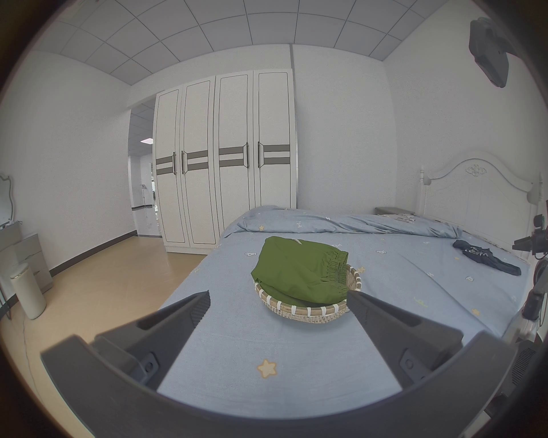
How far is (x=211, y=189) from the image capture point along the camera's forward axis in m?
1.396

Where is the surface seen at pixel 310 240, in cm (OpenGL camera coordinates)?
(20.1, -11.4, -79.6)

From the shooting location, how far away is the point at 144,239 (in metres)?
1.971

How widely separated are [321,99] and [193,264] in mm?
2527

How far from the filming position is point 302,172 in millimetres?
1830

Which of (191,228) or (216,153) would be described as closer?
(216,153)

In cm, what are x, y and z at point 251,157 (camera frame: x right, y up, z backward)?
(-21.8, 57.8, -131.8)

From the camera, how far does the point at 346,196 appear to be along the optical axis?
187.2cm

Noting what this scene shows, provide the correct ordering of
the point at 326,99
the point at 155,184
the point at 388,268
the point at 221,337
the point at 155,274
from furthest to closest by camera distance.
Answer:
the point at 326,99, the point at 155,184, the point at 155,274, the point at 388,268, the point at 221,337

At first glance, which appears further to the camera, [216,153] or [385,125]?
[385,125]

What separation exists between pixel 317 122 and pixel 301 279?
2.008 m

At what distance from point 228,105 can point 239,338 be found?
5.570 feet

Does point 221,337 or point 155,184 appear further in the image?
point 155,184

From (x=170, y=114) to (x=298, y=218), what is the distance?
1734mm

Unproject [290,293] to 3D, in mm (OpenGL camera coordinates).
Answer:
(36, -163, -303)

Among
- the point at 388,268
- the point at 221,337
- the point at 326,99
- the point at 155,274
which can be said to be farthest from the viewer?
the point at 326,99

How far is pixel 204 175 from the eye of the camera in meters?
1.363

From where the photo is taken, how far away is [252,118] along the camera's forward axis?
4.023 ft

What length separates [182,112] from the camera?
119.7 centimetres

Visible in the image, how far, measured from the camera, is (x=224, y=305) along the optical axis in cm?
34.7

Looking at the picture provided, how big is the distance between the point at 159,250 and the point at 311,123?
2.586 meters

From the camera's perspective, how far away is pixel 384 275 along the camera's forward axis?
0.430m

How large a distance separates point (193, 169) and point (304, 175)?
1.304 meters
